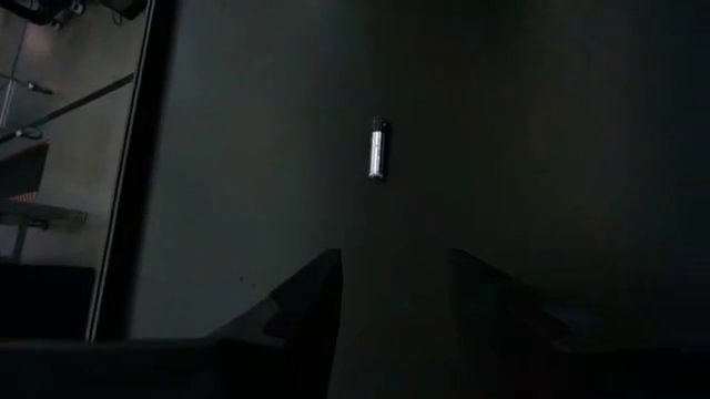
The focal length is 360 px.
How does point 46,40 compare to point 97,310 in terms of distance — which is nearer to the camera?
point 97,310

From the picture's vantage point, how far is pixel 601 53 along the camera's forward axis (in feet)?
0.66

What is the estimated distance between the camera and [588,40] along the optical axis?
0.673 ft

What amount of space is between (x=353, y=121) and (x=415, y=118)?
2.08 inches

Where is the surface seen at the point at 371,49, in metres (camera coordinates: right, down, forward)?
(0.011, -0.123, 0.288)

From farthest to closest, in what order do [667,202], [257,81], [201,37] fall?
1. [201,37]
2. [257,81]
3. [667,202]

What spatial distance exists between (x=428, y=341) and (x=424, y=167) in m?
0.11

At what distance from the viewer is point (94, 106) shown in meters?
2.49

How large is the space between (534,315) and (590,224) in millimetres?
151

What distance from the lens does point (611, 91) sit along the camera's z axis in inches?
7.63

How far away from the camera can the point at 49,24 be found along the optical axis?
10.646 feet

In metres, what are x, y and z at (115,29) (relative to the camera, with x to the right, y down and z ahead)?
(-1.759, -1.263, 2.589)

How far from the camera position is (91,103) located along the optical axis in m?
2.53

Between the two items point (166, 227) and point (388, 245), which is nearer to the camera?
point (388, 245)

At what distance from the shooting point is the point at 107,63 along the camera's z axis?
254.8 centimetres

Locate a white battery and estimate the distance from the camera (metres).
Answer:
(377, 150), 0.253 metres

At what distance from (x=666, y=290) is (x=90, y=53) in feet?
11.77

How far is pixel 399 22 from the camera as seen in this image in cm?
27.8
